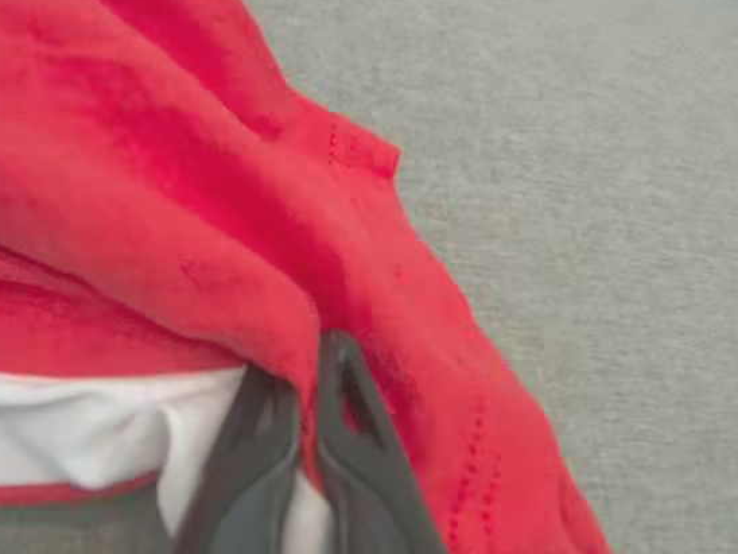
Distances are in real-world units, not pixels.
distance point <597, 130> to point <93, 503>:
19 cm
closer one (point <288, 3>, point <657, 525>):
Point <657, 525>
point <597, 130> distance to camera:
22 cm
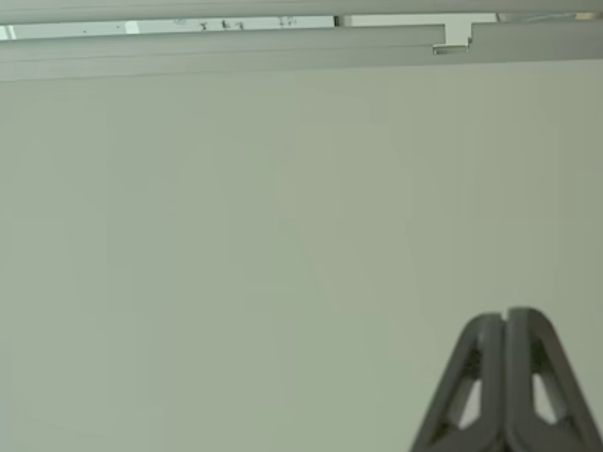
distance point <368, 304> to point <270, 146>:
21 cm
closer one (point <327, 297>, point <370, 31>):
Point <370, 31>
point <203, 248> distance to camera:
83 cm
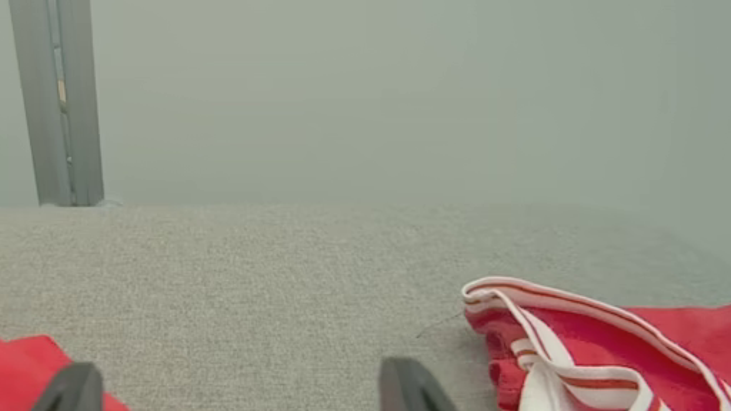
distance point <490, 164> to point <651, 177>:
20 cm
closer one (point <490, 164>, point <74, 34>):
Point <74, 34>
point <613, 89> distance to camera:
86 cm
